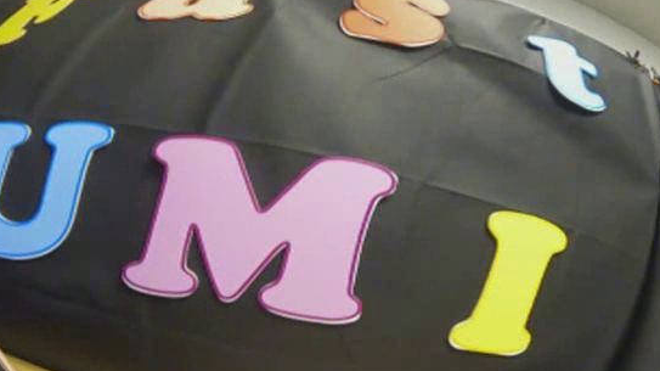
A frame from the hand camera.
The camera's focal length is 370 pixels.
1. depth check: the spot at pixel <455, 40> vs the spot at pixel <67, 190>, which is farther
the spot at pixel <455, 40>
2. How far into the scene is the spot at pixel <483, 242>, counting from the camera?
~54 centimetres
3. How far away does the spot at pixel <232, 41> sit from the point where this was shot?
~57 centimetres
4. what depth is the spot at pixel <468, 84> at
~58 centimetres
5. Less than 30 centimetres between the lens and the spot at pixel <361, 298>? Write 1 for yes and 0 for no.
0
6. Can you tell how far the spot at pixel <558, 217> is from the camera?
~56 centimetres
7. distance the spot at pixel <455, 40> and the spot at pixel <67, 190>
~72 centimetres
